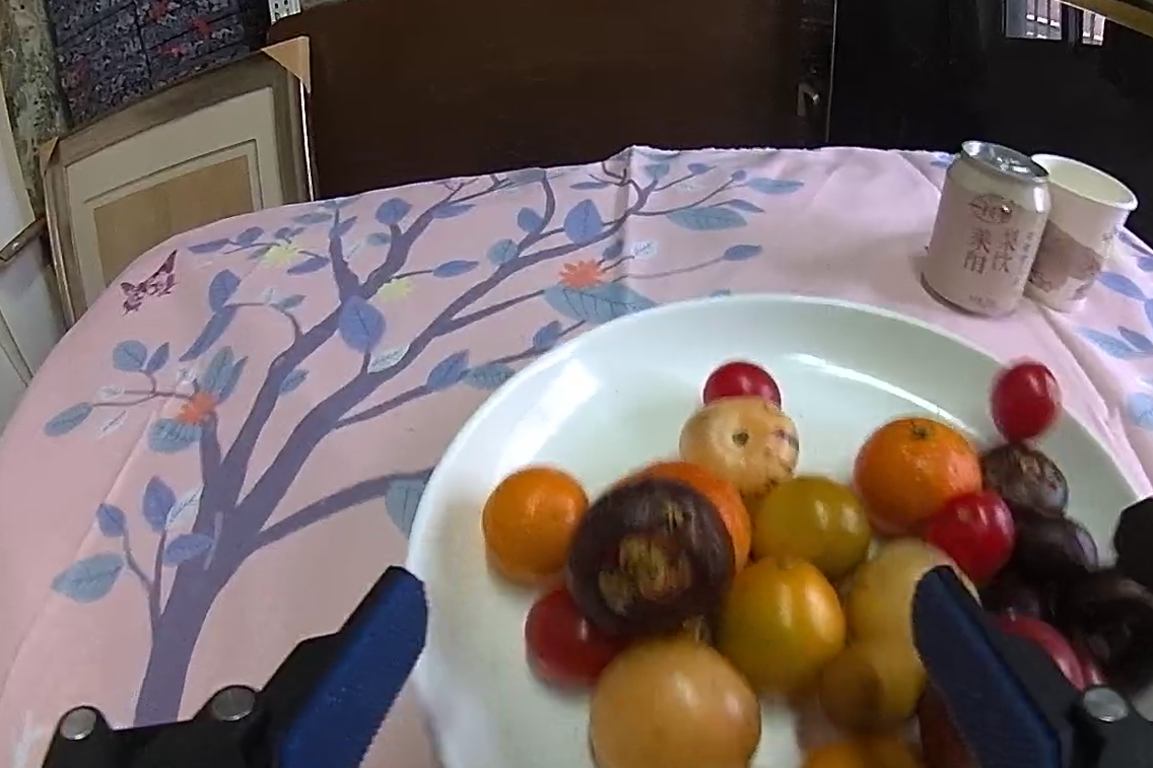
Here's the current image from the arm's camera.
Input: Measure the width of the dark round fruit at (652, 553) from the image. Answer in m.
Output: 0.041
